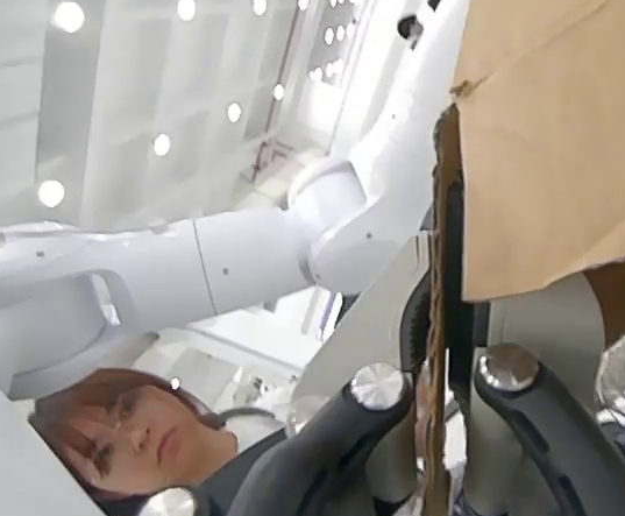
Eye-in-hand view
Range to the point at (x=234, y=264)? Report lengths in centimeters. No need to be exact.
It's roughly 48 centimeters from the lens.
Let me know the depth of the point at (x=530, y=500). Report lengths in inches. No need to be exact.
The depth is 3 inches.
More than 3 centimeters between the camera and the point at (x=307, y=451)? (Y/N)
Y
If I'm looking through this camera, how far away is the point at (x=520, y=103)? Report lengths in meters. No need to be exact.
Around 0.08 meters.
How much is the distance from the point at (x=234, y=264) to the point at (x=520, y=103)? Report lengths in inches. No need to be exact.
16 inches
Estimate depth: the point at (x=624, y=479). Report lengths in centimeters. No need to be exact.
Looks like 7 centimeters.
